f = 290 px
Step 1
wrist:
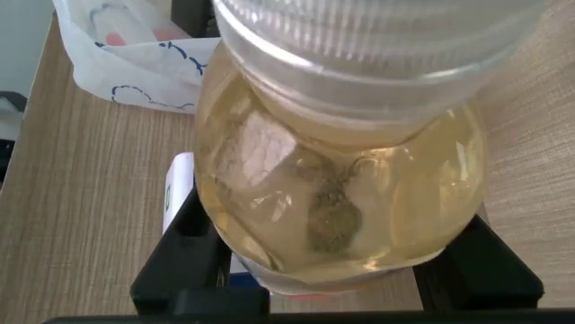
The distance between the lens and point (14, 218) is 17.6 cm.
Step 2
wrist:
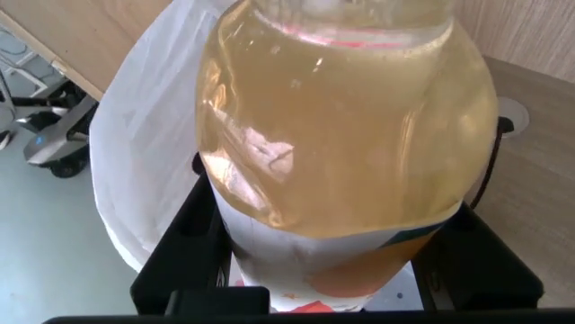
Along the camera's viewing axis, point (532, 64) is 32.9 cm out.
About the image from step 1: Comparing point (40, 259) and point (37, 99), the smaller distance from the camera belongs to point (40, 259).
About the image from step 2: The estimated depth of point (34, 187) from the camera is 168.4 cm.
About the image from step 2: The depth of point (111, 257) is 131.7 cm.
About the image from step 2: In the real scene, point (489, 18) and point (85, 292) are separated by 161.8 cm, point to point.
